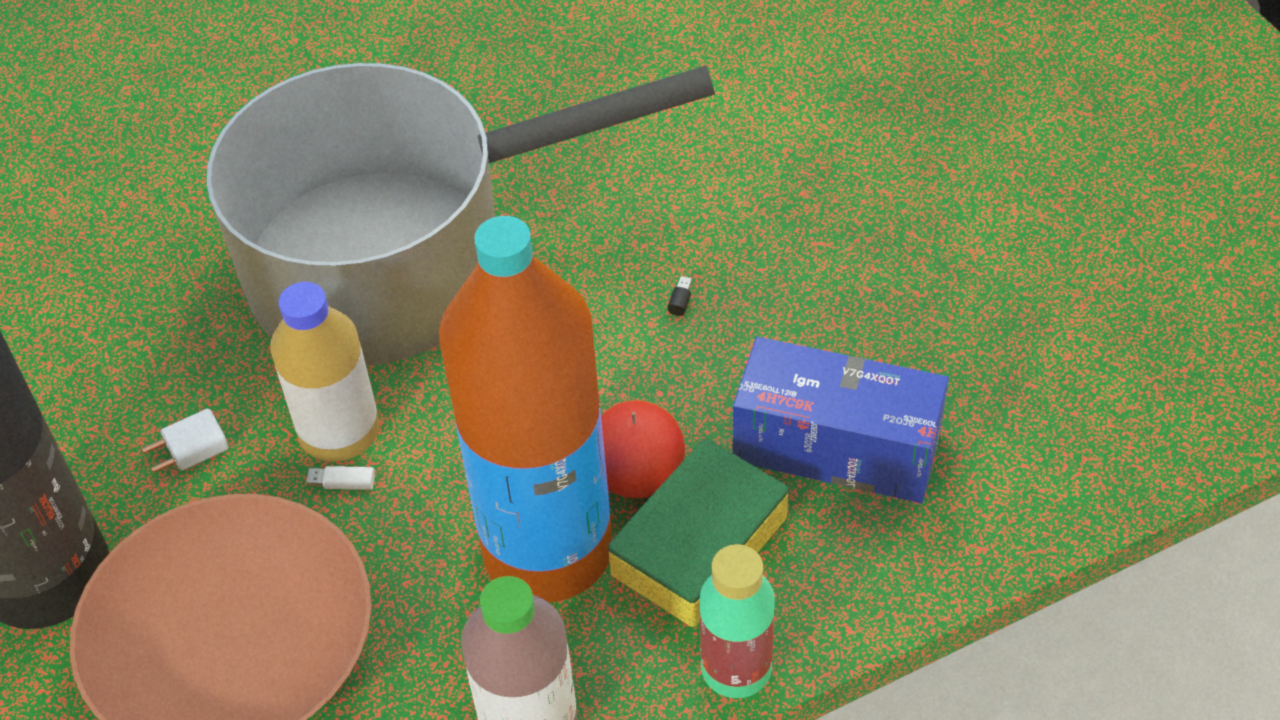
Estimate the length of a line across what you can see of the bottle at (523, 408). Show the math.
Physical size ≈ 8.4 cm
Edge pixels: (455, 415), (599, 402)
Size in pixels = √((599 - 455)² + (415 - 402)²) = 145 px
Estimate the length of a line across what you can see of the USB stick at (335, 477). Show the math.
Physical size ≈ 4.7 cm
Edge pixels: (307, 477), (373, 478)
Size in pixels = √((373 - 307)² + (478 - 477)²) = 66 px
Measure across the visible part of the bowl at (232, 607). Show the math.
Physical size ≈ 18.8 cm
Edge pixels: (77, 607), (370, 607)
Size in pixels = 370 - 77 = 293 px
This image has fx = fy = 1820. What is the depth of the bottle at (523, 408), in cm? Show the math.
Distance = focal length × physical size / size in pixels = 1820 × 8.4 / 145 = 105.4 cm
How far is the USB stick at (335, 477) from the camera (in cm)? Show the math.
Distance = focal length × physical size / size in pixels = 1820 × 4.7 / 66 = 129.6 cm
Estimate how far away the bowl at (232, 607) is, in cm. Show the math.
Distance = focal length × physical size / size in pixels = 1820 × 18.8 / 293 = 116.8 cm
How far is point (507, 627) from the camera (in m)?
1.026
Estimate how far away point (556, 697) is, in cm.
108.0
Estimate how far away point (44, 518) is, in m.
1.129
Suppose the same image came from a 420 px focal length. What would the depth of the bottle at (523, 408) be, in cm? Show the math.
Distance = focal length × physical size / size in pixels = 420 × 8.4 / 145 = 24.3 cm
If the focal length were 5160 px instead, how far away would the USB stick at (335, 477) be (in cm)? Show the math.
Distance = focal length × physical size / size in pixels = 5160 × 4.7 / 66 = 367.5 cm
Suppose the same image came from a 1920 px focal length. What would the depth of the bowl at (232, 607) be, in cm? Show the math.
Distance = focal length × physical size / size in pixels = 1920 × 18.8 / 293 = 123.2 cm
